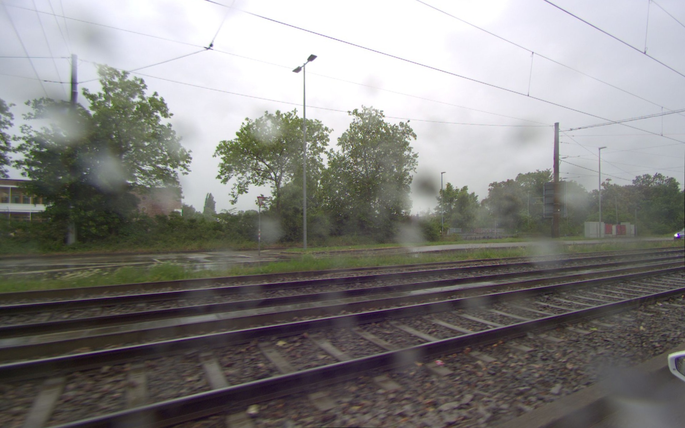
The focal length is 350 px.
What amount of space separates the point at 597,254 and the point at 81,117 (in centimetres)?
2817

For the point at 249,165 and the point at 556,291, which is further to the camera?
the point at 249,165

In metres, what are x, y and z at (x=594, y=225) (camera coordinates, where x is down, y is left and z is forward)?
(0.86, -24.11, 33.98)

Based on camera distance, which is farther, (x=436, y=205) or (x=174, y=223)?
(x=436, y=205)

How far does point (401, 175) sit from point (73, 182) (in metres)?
27.6

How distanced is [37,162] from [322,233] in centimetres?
2050

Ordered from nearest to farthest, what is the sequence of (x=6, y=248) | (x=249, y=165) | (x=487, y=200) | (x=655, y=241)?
(x=6, y=248), (x=655, y=241), (x=249, y=165), (x=487, y=200)

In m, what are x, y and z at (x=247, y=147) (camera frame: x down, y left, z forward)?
(-5.28, 7.78, 27.83)

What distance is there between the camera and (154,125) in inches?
1012

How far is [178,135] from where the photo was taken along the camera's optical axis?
24.5 metres

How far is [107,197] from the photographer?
23.4 metres

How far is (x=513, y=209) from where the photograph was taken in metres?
61.6

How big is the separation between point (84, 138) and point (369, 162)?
28365mm

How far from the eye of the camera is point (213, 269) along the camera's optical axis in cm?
929

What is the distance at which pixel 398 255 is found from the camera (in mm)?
11860

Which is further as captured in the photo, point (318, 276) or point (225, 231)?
point (225, 231)

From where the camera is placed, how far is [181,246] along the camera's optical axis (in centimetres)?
2477

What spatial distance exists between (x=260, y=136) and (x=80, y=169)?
1144cm

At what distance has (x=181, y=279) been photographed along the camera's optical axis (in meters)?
7.97

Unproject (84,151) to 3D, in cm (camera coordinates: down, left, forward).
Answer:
(-368, 1526, 2052)

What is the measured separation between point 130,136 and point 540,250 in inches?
951

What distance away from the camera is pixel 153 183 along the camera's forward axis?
2720 centimetres

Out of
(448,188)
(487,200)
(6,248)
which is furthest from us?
(487,200)
